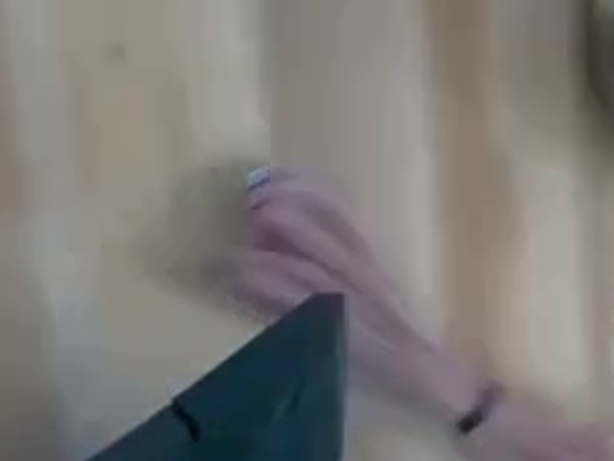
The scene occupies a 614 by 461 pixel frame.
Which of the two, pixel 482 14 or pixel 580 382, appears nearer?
pixel 482 14

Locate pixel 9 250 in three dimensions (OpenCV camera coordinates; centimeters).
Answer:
(-7.0, 0.4, 21.6)

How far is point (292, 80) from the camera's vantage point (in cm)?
21.9

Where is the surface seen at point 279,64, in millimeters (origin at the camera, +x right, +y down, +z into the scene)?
(-6, -42, 217)

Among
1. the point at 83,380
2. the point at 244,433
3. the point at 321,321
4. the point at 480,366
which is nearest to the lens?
the point at 244,433

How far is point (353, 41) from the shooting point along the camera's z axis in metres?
0.22

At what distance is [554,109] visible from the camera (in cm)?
23.4

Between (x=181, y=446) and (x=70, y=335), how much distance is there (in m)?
0.16

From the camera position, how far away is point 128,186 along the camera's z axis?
21.8 centimetres

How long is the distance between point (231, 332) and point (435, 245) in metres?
0.06

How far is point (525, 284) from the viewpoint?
0.802 feet

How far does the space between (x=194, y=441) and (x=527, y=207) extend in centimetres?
18.5

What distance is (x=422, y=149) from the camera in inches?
9.03

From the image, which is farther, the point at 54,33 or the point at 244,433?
the point at 54,33

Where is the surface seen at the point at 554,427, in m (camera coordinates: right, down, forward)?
(0.076, 0.060, 0.257)

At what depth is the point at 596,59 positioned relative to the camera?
232mm

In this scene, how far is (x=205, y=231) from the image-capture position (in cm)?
22.4

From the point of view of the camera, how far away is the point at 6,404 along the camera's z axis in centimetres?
22.5

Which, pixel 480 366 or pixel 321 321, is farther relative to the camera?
pixel 480 366

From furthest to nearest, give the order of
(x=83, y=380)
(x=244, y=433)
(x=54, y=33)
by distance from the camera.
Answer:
(x=83, y=380), (x=54, y=33), (x=244, y=433)

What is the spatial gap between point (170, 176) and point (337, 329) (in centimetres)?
13.0

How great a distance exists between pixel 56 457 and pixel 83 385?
2.0 centimetres

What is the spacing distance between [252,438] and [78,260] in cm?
15.8
